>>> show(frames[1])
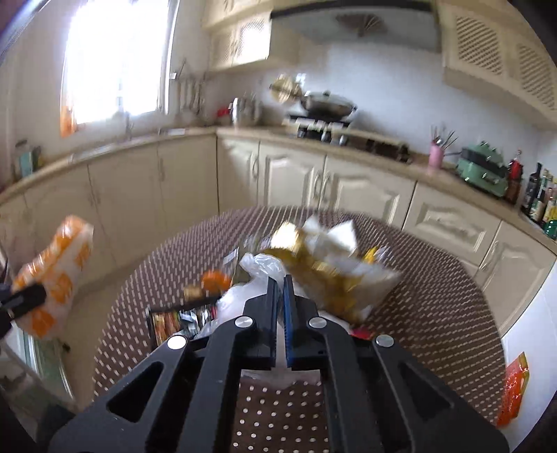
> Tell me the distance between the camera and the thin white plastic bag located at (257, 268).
0.145 meters
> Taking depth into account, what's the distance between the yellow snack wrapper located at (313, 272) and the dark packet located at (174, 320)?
0.149 meters
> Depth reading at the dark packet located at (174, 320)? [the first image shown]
0.188 meters
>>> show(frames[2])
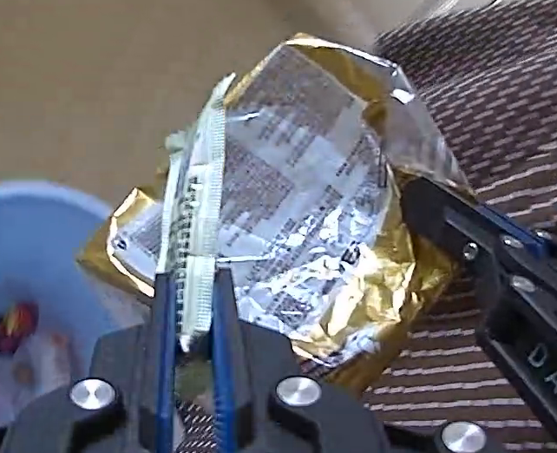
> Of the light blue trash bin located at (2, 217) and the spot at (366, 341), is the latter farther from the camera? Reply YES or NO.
NO
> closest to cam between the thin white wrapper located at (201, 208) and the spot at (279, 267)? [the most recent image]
The thin white wrapper located at (201, 208)
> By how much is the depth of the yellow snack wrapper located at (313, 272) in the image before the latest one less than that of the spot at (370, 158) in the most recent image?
0.027 meters
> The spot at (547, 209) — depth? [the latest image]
0.260 meters
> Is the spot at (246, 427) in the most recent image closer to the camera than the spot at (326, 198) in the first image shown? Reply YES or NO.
YES
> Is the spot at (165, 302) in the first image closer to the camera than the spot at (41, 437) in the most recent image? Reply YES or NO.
NO
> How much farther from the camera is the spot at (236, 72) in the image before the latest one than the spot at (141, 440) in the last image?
1.508 meters
